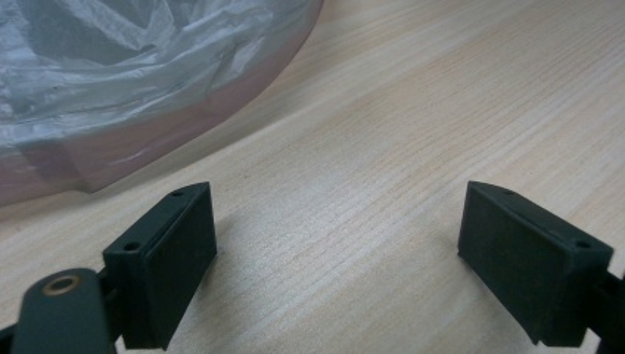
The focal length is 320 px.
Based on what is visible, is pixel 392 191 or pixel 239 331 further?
pixel 392 191

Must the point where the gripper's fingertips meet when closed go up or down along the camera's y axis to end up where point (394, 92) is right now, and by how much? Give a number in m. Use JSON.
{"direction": "up", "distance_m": 0.044}

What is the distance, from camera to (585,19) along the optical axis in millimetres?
164

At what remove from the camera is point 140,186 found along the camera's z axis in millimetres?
114

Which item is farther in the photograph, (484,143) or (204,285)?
(484,143)

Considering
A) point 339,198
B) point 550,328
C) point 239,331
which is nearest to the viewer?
point 550,328

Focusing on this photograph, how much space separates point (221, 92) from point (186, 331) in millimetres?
84

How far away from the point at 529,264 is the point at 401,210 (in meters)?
0.05

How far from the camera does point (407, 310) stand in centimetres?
9.5

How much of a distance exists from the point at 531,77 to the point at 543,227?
110 millimetres

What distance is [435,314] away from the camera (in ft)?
0.31

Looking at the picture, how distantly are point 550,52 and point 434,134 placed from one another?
0.270 ft

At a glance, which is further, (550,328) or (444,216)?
(444,216)

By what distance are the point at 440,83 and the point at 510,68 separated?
36 mm

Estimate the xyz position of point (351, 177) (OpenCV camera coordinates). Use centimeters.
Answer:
(1.4, 0.0, 11.7)

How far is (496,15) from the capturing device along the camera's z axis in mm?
165

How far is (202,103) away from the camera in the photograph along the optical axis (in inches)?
4.77

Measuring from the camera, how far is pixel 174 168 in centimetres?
11.8

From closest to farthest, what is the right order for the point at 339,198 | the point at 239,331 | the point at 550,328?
the point at 550,328, the point at 239,331, the point at 339,198

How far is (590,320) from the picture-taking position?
0.06 meters

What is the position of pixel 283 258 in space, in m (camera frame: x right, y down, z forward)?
(-0.009, 0.026, 0.103)

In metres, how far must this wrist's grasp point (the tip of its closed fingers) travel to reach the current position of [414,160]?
0.03

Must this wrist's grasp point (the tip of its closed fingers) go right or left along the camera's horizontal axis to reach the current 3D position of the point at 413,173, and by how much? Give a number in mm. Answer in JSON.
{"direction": "right", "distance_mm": 28}

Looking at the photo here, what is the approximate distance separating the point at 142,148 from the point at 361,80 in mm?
93

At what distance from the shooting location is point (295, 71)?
0.14 meters

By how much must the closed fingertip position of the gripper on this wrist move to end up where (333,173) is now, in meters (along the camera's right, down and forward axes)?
(-0.002, -0.009, 0.005)

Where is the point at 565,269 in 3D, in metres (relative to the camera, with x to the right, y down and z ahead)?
(0.047, 0.017, 0.059)
